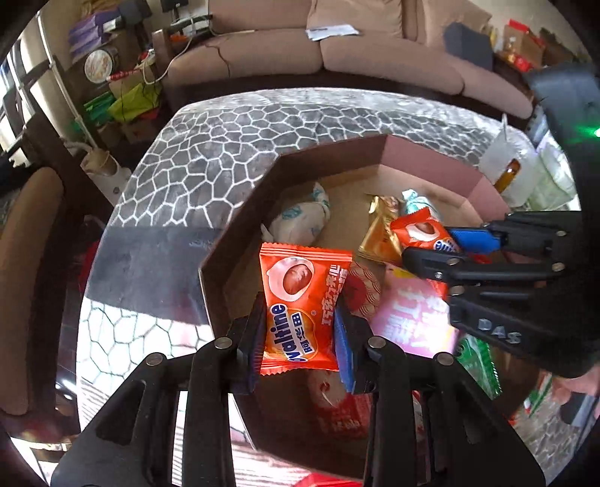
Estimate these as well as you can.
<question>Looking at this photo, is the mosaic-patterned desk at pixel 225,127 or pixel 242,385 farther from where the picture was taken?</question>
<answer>The mosaic-patterned desk at pixel 225,127.</answer>
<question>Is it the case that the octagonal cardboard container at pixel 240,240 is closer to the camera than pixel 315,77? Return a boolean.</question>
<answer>True</answer>
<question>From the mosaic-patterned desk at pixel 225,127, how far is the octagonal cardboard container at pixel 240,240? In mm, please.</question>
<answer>Around 236 mm.</answer>
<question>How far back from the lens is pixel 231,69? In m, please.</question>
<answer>Around 0.652 m.</answer>
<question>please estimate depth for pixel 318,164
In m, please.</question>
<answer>Around 0.191 m.</answer>
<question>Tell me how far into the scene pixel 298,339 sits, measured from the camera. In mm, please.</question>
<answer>Around 98 mm.</answer>
